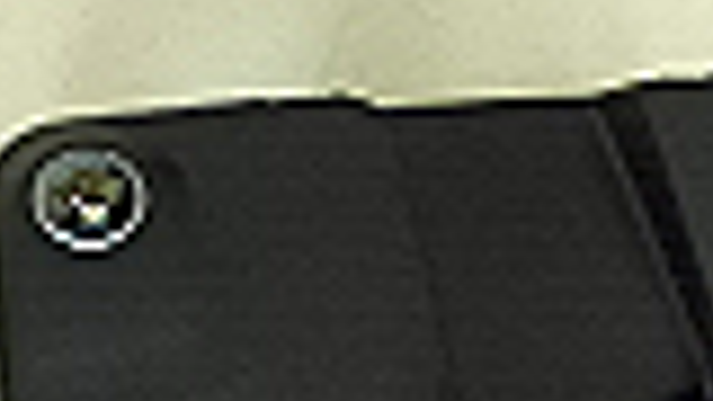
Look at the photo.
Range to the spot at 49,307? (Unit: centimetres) 44.1 centimetres
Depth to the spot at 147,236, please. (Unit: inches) 18.1 inches
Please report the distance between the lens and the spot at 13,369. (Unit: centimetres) 43.1 centimetres
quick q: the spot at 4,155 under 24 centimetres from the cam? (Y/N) N
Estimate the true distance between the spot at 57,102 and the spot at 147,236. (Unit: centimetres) 36.3 centimetres
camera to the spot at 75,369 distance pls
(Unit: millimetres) 434 millimetres
